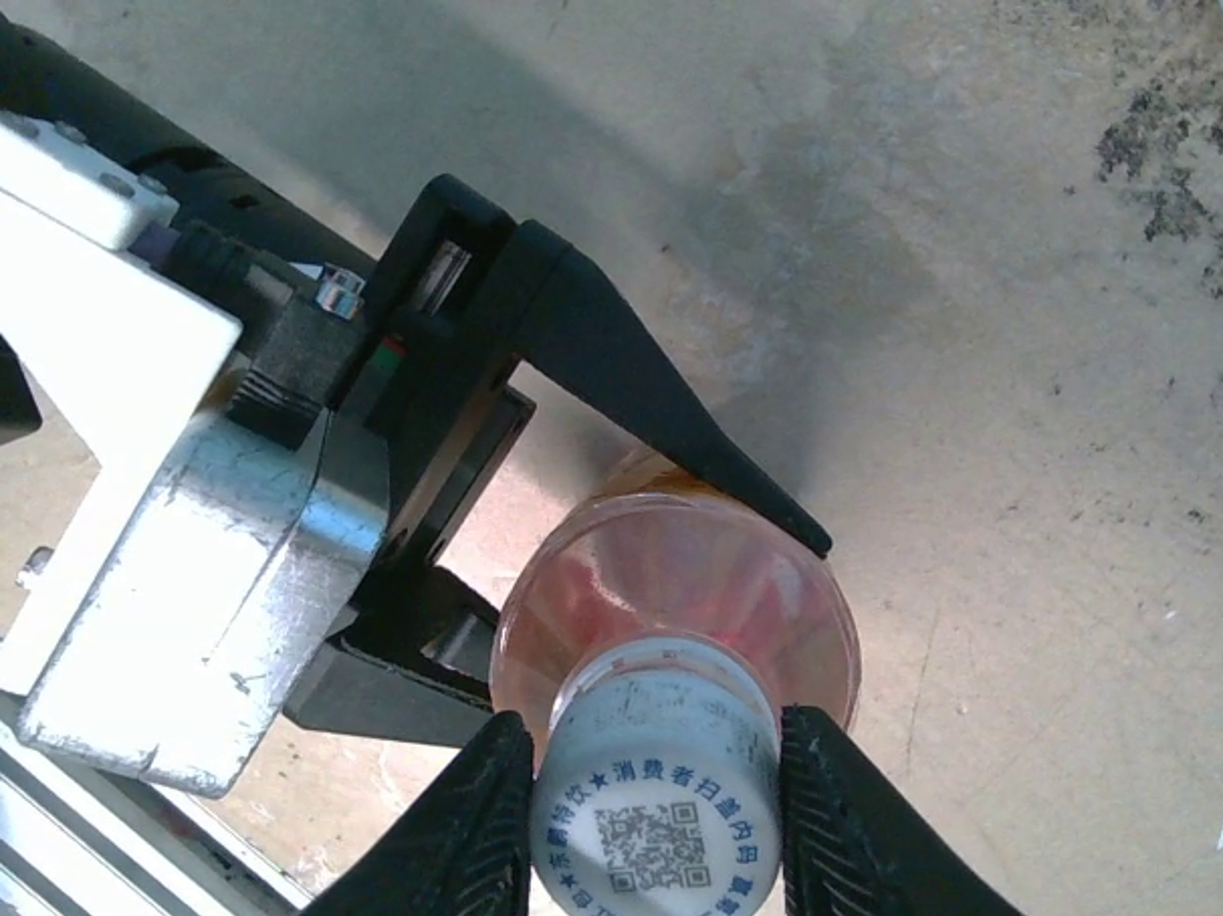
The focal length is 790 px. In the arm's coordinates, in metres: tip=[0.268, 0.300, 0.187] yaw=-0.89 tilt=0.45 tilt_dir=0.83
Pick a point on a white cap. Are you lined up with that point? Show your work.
White cap: pixel (656, 826)
Spot straight below the gripper: (658, 749)
Gap right in the picture ≈ 0.000 m
Gap up in the picture ≈ -0.008 m
Picture right, in the arm's axes = (cos(yaw), sin(yaw)) = (cos(-0.89), sin(-0.89)) = (0.629, -0.777)
Picture up, in the arm's axes = (-sin(yaw), cos(yaw)) = (0.777, 0.629)
Move = gap right * picture right + gap up * picture up = 0.000 * (0.629, -0.777) + (-0.008) * (0.777, 0.629) = (-0.006, -0.005) m
New position = tip + move = (0.268, 0.300) + (-0.006, -0.005) = (0.262, 0.295) m
Length of the move = sqrt((-0.006)^2 + (-0.005)^2) = 0.008 m
Lined up (within 0.02 m)? 0.008 < 0.02, so yes
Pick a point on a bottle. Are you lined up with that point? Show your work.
Bottle: pixel (755, 640)
Spot straight below the gripper: (658, 749)
Gap right in the picture ≈ 0.013 m
Gap up in the picture ≈ 0.004 m
Picture right, in the arm's axes = (cos(yaw), sin(yaw)) = (cos(-0.89), sin(-0.89)) = (0.629, -0.777)
Picture up, in the arm's axes = (-sin(yaw), cos(yaw)) = (0.777, 0.629)
Move = gap right * picture right + gap up * picture up = 0.013 * (0.629, -0.777) + 0.004 * (0.777, 0.629) = (0.011, -0.008) m
New position = tip + move = (0.268, 0.300) + (0.011, -0.008) = (0.279, 0.292) m
Length of the move = sqrt(0.011^2 + (-0.008)^2) = 0.014 m
Lined up (within 0.02 m)? 0.014 < 0.02, so yes
